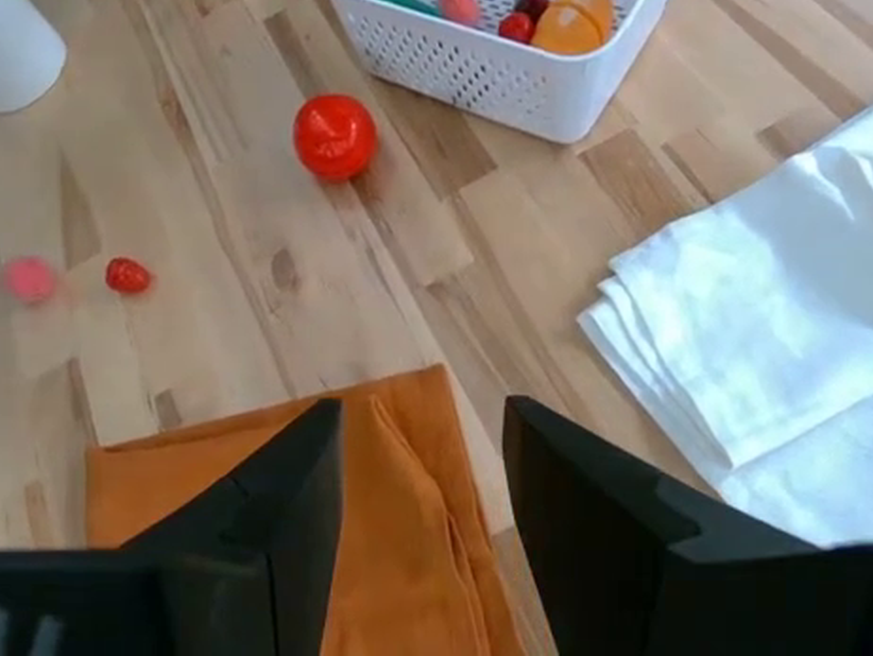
**Question:** I need to know whether the orange cloth at (420, 592) is less than 0.43 m from the hand's fingertips.
**Answer:** Yes.

**Question:** If the end effector travels 0.1 m straight along where it's pointed, does it stop short of the red tomato-like ball at (335, 127)?
**Answer:** Yes.

**Question:** Is the red tomato-like ball at (335, 127) found on the right side of the jaws from the camera's view?
**Answer:** No.

**Question:** How far above or below the gripper's pointing line does the red tomato-like ball at (335, 127) sit in the in-hand camera? Use a full sentence.
**Answer:** In the end effector frame, the vertical misalignment between the approach axis and the red tomato-like ball at (335, 127) is 0.031 m up.

